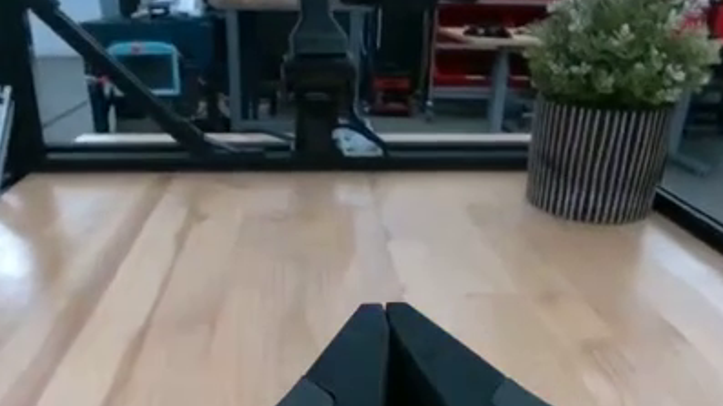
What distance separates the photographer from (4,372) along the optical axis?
1.163 ft

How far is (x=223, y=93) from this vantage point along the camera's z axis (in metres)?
2.938

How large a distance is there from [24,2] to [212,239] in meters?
0.370

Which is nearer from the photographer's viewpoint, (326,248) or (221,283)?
(221,283)

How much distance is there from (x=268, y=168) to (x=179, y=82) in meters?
2.162

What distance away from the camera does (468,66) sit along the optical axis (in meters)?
4.015

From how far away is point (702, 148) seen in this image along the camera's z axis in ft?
12.743

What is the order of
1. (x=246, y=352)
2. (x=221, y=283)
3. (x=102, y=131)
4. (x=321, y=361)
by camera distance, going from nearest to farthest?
(x=321, y=361) < (x=246, y=352) < (x=221, y=283) < (x=102, y=131)

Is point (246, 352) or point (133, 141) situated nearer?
point (246, 352)

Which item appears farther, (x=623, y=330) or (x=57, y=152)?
(x=57, y=152)

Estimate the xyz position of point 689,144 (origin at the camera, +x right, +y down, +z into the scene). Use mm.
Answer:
(2117, -374, 3968)

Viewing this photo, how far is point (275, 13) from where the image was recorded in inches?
115.31

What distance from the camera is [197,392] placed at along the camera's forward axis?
0.347 metres

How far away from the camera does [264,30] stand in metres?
2.971

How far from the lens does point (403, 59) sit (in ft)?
13.225

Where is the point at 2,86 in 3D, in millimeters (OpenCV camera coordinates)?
(-427, -139, 676)

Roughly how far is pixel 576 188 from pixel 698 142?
3.954m

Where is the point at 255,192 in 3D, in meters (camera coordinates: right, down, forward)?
(-0.123, -0.012, 0.677)

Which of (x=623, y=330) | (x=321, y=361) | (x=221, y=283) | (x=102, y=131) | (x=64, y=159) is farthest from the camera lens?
(x=102, y=131)

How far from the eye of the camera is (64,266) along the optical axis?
1.604 feet

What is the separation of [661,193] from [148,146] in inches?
24.35

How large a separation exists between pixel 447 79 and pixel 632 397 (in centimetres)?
382.0

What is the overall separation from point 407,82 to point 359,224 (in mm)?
3522
